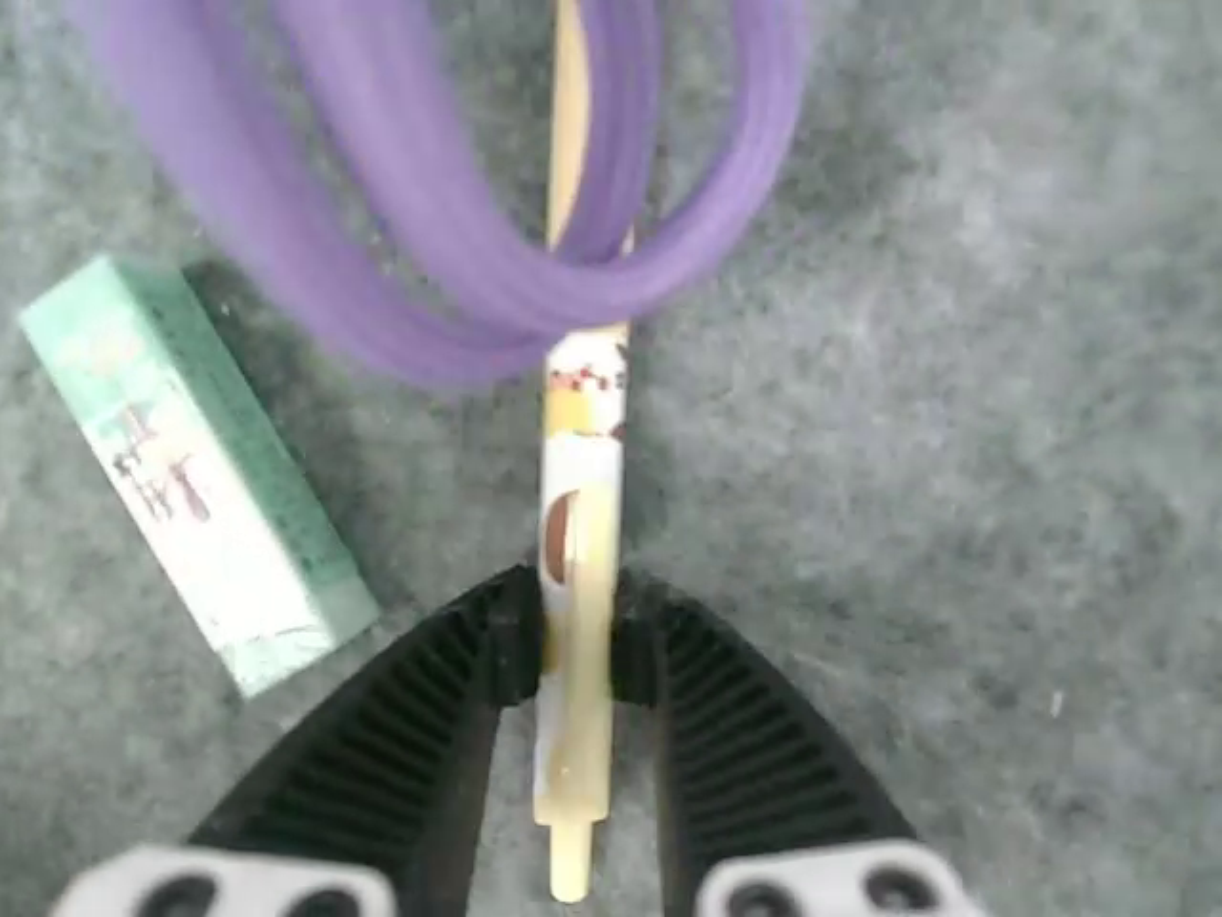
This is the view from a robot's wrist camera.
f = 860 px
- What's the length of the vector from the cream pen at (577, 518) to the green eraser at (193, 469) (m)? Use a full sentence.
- The green eraser at (193, 469) lies at a distance from the cream pen at (577, 518) of about 0.051 metres.
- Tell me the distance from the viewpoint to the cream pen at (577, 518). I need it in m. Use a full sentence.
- The depth of the cream pen at (577, 518) is 0.117 metres.
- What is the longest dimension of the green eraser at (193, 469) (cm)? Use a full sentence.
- Measured along its longest side, the green eraser at (193, 469) is about 6.1 centimetres.
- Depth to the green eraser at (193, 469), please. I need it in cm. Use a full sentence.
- The distance between the lens and the green eraser at (193, 469) is 11.4 centimetres.
